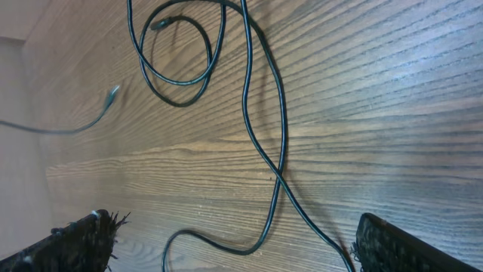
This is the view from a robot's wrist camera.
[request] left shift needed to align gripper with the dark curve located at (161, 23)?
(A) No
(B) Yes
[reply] (B)
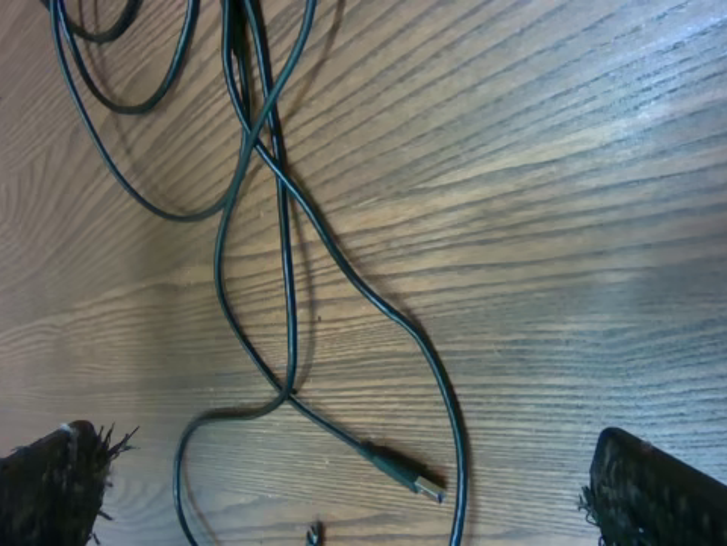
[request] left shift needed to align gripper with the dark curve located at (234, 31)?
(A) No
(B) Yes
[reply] (B)
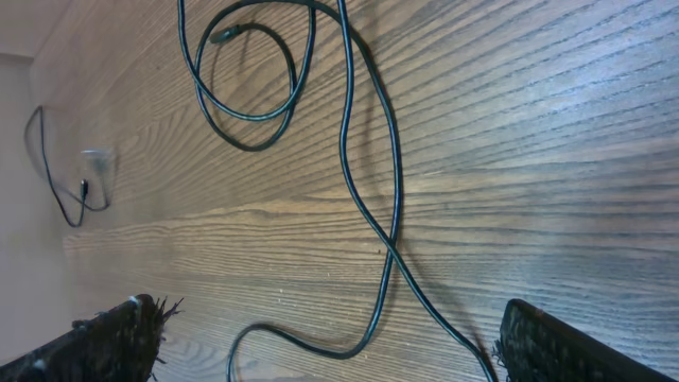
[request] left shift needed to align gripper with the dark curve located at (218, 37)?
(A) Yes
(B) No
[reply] (A)
